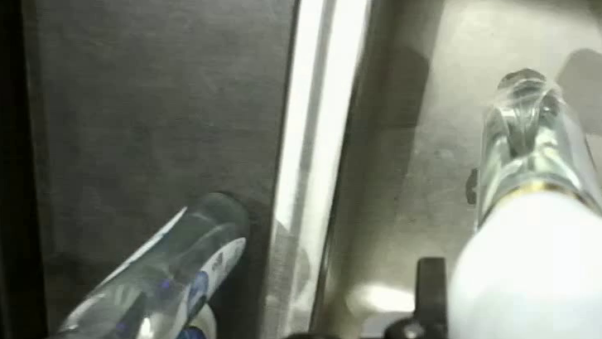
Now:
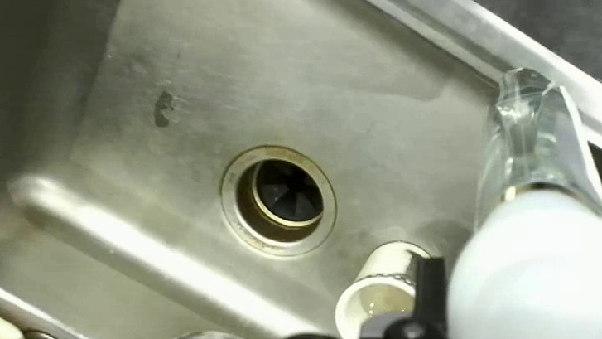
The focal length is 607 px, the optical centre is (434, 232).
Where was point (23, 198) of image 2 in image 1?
[356, 307]
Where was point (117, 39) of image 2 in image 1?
[422, 133]
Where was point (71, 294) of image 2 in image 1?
out of view
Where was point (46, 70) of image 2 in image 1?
[369, 182]
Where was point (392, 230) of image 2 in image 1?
out of view
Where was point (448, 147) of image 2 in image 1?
out of view
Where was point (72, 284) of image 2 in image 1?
out of view
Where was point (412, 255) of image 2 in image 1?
out of view
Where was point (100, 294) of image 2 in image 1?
out of view
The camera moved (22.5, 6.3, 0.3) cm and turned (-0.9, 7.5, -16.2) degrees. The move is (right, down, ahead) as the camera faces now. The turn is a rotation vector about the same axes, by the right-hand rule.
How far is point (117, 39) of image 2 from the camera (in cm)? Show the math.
In image 1: (422, 133)
Lens distortion: small
With the camera's turn undone = (422, 133) rotated by (0.9, -7.5, 16.2) degrees = (373, 112)
Disparity in x = 373 - 117 = 256 px
Pixels from centre = 373 - 434 = -61 px
Depth = (focal length · move right - pixels from centre · move ahead) / disparity = (607 · 22.5 - (-61) · 0.3) / 256 = (13657.5 - (-18.3)) / 256 = 13675.8 / 256 = 53.4 cm
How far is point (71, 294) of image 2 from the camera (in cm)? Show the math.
In image 1: out of view, so can't triangulate
Estimated depth ≈ 54.7 cm
